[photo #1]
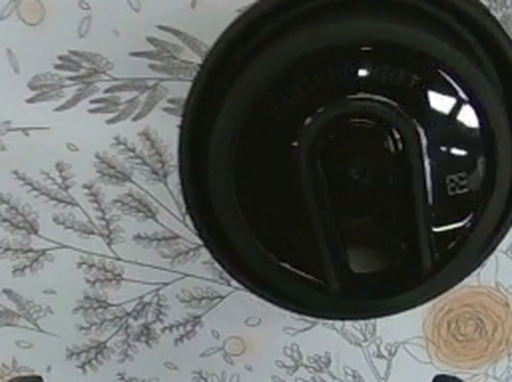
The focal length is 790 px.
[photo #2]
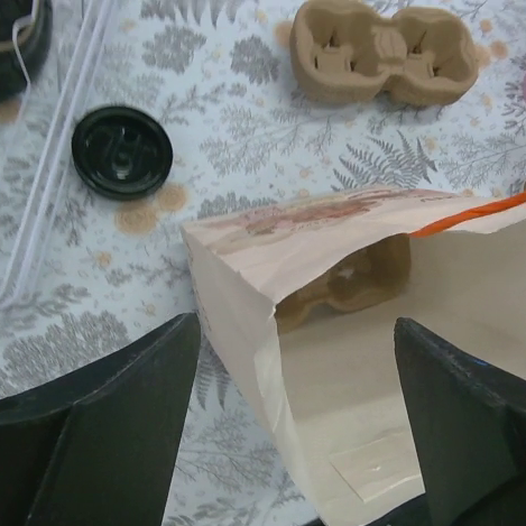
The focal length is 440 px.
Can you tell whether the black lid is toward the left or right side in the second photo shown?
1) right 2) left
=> 2
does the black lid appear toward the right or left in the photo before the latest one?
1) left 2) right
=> 2
